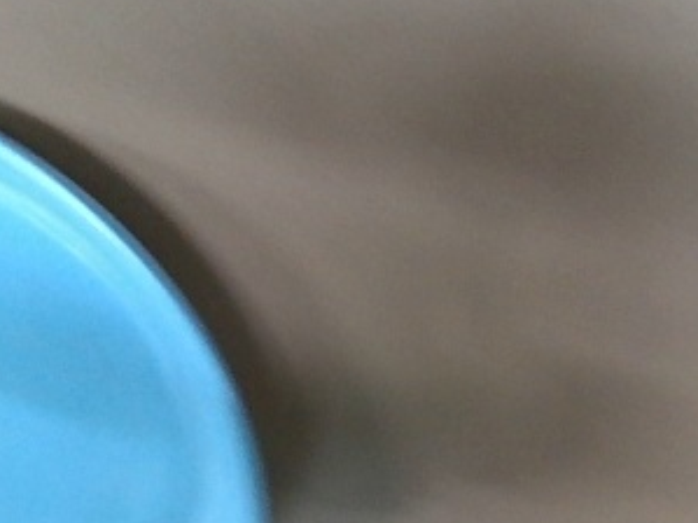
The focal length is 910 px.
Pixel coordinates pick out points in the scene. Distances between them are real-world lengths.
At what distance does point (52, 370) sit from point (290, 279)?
6.7 centimetres

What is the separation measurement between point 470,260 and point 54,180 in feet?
0.294

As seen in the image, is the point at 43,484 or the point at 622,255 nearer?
the point at 622,255

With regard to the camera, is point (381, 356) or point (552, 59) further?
point (381, 356)

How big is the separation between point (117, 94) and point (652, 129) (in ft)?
0.379

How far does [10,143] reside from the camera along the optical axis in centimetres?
19.3

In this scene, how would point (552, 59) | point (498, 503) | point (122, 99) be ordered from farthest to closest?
point (498, 503) → point (122, 99) → point (552, 59)

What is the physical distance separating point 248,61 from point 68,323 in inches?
3.12

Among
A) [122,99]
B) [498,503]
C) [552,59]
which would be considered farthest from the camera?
[498,503]

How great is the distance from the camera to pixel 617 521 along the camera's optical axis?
222 mm

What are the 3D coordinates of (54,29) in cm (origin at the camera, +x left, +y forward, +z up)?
(6.3, 20.3, 4.9)

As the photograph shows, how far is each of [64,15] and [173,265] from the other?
5.9 centimetres

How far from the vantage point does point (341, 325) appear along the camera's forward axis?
21.6 centimetres

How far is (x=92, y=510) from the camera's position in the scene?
245 mm

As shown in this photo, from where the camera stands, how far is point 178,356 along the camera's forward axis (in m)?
0.214

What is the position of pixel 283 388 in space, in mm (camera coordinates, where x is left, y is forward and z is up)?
(16, 226, -32)

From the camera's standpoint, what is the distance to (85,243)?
0.699ft

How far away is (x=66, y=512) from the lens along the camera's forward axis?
0.248 meters

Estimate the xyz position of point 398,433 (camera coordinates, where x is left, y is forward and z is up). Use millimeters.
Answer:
(-12, 225, -43)

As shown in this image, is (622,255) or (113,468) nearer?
(622,255)

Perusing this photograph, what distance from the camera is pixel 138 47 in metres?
0.201

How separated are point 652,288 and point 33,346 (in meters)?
0.150

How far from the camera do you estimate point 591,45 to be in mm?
182
